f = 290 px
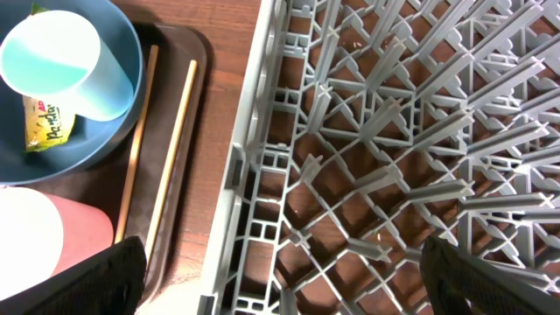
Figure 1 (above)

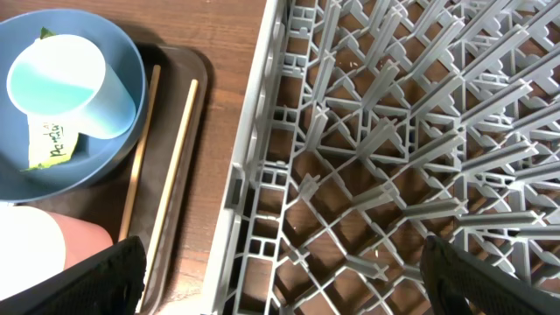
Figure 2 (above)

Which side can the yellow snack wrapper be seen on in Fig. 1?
left
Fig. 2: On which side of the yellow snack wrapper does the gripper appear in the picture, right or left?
right
